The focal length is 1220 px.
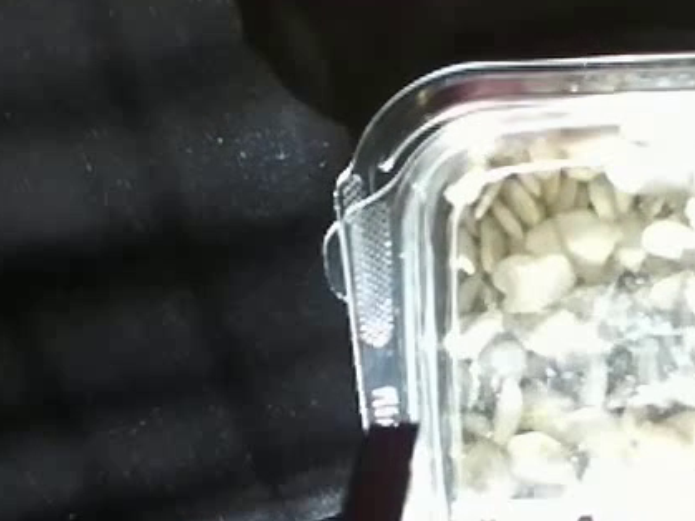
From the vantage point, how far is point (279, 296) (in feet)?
1.13

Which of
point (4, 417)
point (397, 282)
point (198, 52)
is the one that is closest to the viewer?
point (397, 282)

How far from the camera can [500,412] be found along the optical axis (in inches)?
12.21

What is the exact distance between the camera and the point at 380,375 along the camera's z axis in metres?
0.28

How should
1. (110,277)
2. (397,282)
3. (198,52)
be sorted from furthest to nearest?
1. (110,277)
2. (198,52)
3. (397,282)

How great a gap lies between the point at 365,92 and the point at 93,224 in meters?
0.08

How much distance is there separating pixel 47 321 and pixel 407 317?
0.12m

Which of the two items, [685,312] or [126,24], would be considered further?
[126,24]

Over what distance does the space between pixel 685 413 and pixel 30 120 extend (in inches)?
7.11

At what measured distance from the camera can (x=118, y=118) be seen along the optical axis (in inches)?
12.66

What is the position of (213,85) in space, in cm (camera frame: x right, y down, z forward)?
(-3.2, -4.3, 31.5)

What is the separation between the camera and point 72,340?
1.163 feet

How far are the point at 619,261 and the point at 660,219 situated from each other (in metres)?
0.02

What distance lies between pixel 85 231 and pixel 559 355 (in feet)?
0.43

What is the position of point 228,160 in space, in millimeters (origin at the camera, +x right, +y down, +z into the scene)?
(-30, -26, 325)

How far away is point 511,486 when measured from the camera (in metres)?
0.31

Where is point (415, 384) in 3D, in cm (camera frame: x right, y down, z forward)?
(1.6, 2.9, 28.4)

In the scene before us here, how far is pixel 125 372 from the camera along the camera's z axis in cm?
35.9

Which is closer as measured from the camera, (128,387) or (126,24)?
(126,24)

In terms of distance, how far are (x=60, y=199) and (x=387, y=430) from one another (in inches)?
7.94

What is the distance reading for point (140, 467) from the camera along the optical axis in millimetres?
375

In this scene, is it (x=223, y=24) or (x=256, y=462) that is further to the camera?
(x=256, y=462)

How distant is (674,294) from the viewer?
0.28m
